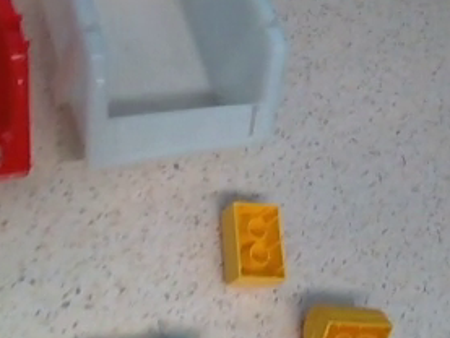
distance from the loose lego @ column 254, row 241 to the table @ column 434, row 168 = 19.8 cm
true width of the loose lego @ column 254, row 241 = 3.8 cm
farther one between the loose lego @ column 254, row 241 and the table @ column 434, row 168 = The table
